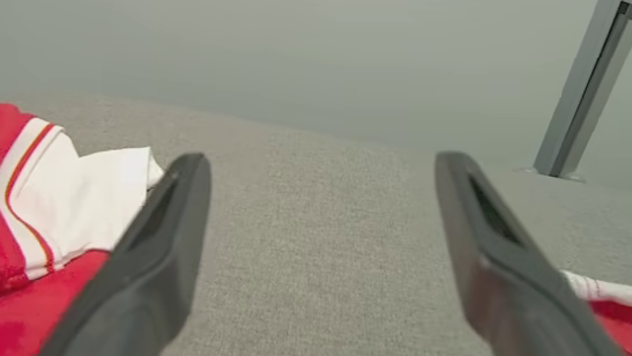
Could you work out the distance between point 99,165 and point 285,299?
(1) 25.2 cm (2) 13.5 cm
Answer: 2
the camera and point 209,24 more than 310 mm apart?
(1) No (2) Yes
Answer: 2
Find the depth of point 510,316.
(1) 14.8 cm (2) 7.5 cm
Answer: 2
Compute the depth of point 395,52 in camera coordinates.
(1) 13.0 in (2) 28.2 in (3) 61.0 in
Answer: 2
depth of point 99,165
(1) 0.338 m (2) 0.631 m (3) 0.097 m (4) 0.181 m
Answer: 1
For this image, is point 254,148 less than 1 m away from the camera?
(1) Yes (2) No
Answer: 1
